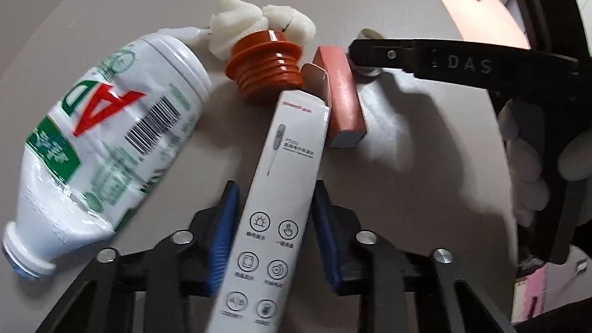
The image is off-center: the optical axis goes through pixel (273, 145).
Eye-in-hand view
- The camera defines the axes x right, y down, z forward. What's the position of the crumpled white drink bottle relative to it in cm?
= -7.4, 0.3, 9.7
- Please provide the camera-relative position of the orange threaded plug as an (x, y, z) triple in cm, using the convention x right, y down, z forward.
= -0.4, -3.0, 12.4
